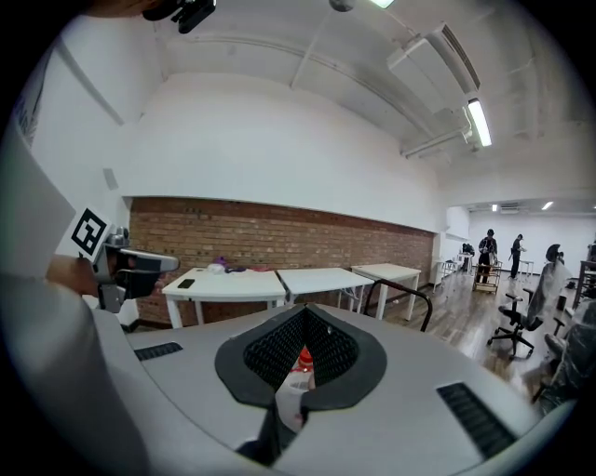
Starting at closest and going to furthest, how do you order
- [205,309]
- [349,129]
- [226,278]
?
[226,278], [205,309], [349,129]

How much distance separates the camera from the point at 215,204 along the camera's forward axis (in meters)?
1.22

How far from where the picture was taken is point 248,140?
1180mm

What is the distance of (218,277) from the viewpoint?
3.316ft

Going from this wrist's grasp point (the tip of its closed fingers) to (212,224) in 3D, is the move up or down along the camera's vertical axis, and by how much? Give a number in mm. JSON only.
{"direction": "up", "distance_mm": 177}

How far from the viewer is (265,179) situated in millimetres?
1269

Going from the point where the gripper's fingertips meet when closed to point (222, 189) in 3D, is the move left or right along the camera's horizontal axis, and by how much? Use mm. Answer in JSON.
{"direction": "left", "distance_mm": 741}

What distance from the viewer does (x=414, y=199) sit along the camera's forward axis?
2.19 m

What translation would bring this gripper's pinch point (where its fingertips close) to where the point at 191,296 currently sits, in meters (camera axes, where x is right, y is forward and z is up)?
(-0.687, 0.578, -0.307)

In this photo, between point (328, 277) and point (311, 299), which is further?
point (311, 299)

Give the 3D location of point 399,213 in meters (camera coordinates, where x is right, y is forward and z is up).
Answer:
(1.506, 1.998, 0.384)

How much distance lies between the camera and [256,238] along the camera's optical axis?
1.38m

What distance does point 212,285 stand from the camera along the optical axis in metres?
0.83

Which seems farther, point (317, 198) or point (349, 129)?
point (349, 129)

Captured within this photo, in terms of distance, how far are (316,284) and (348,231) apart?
95.4 centimetres

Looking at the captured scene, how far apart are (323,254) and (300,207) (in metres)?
0.63

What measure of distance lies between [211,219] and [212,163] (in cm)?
53.9

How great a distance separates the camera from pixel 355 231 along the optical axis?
1.84 meters

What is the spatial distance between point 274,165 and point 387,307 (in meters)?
2.65

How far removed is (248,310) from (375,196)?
2.13 metres

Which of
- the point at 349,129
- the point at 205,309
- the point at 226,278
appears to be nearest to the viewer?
the point at 226,278

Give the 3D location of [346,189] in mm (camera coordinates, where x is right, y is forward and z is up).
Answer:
(503, 1607, 580)

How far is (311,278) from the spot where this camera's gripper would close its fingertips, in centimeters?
119.9

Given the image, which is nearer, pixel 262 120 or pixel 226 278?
pixel 226 278

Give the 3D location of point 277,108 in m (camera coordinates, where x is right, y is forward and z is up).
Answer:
(-0.320, 1.257, 1.479)

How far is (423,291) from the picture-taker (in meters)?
2.52

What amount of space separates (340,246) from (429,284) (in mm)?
3159
